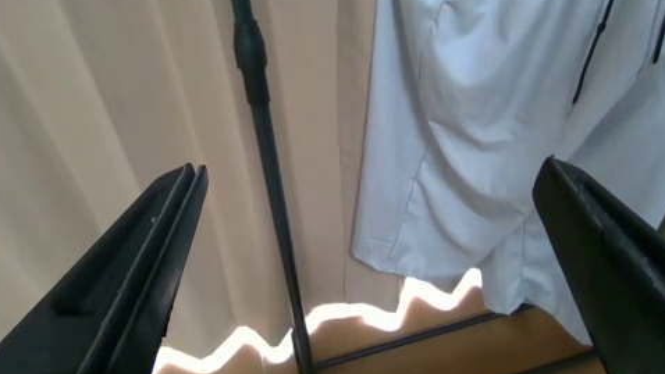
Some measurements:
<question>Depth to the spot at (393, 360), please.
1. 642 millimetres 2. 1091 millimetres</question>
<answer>2</answer>
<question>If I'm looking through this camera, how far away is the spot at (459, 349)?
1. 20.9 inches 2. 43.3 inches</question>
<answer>2</answer>
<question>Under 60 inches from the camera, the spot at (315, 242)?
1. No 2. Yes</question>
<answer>2</answer>
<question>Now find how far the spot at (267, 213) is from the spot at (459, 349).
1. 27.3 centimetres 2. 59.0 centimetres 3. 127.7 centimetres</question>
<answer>2</answer>
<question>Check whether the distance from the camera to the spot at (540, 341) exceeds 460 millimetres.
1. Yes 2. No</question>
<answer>1</answer>
